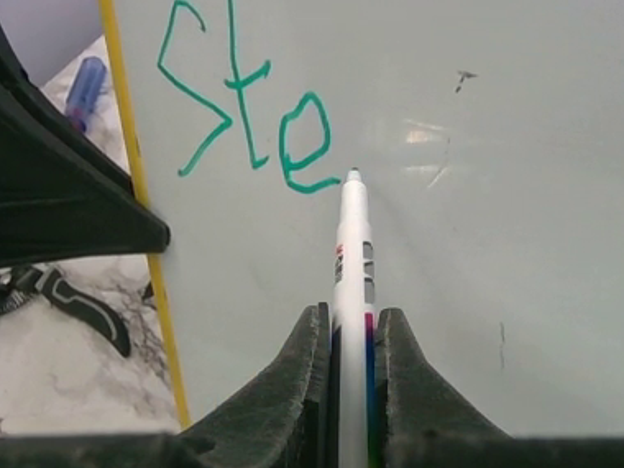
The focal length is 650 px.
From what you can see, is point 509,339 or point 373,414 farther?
point 509,339

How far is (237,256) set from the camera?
255 mm

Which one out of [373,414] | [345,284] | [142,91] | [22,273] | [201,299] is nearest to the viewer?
[373,414]

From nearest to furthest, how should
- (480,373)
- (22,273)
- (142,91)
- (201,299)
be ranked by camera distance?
(480,373) → (142,91) → (201,299) → (22,273)

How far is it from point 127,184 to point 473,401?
0.528ft

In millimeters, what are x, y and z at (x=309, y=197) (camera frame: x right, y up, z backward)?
(0, 12, -223)

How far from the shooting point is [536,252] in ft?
0.61

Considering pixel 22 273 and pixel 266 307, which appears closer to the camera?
pixel 266 307

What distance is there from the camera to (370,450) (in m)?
0.10

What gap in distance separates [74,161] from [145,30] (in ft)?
0.18

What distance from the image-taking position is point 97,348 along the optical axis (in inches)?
17.43

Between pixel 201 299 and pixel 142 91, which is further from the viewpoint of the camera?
pixel 201 299

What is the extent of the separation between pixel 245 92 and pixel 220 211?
0.164ft

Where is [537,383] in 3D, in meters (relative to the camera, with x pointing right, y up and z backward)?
(0.075, -0.049, -0.205)

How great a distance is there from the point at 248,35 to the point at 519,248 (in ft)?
0.35

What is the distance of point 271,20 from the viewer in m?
0.20

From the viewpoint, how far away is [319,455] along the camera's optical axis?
0.317 ft

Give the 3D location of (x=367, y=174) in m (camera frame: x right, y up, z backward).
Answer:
(0.018, 0.019, -0.206)

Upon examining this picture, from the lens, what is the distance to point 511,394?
0.21m

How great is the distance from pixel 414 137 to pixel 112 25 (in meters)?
0.12

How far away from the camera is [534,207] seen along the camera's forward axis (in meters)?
0.18

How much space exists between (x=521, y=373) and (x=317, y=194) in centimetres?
9.1

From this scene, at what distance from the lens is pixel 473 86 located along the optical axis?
0.17 meters
